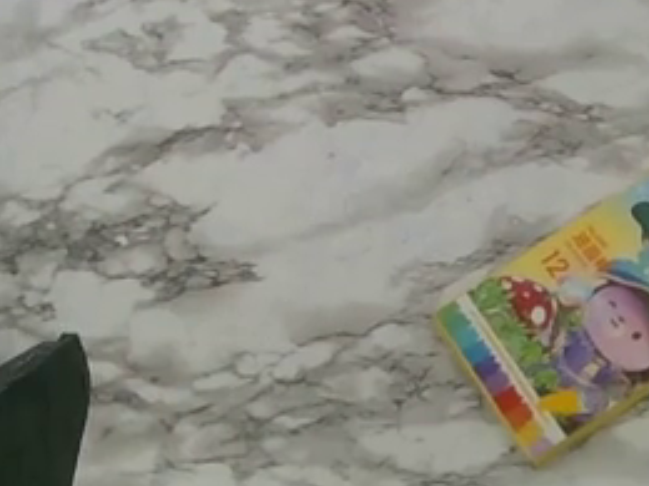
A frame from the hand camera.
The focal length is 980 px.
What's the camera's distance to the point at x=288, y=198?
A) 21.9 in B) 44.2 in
A

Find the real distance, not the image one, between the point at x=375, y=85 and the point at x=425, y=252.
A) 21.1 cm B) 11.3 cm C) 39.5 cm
B

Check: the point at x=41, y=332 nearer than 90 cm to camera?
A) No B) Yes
B

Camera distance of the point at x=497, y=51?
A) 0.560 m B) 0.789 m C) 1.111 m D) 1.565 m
A

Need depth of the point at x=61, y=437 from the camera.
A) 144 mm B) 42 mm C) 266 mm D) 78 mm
A

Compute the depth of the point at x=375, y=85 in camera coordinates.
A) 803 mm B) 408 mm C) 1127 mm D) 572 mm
D

